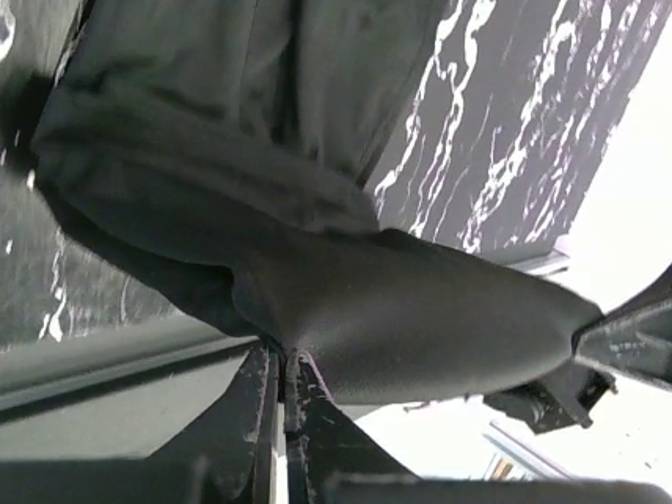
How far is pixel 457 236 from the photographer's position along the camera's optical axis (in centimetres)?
56.4

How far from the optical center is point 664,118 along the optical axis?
2.539ft

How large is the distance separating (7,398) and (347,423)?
0.806 ft

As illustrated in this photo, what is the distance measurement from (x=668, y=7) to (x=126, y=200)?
673mm

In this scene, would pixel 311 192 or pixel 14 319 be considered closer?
pixel 14 319

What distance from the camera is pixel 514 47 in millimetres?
484

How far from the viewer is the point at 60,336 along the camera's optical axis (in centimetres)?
28.3

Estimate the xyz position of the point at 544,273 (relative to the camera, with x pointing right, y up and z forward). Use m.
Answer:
(0.270, -0.029, 0.819)

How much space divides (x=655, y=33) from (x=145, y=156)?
649 millimetres

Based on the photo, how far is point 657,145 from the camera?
784 millimetres

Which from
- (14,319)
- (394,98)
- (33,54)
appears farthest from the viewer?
(394,98)

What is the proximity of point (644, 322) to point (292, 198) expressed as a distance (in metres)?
0.193

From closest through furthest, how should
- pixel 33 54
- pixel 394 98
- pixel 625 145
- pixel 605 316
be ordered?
pixel 33 54, pixel 605 316, pixel 394 98, pixel 625 145

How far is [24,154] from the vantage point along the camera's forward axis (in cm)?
23.3

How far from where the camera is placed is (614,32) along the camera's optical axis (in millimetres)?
613

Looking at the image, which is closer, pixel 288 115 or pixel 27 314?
pixel 27 314

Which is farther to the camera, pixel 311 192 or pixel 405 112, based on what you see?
pixel 405 112

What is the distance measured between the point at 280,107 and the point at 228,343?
0.512 feet

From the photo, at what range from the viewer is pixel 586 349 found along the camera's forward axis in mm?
320

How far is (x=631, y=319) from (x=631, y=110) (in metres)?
0.520

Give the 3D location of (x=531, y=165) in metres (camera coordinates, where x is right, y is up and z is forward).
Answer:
(0.189, 0.084, 0.614)

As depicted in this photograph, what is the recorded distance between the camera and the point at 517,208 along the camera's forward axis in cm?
63.6

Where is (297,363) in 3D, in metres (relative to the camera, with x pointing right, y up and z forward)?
(-0.008, -0.023, 0.123)
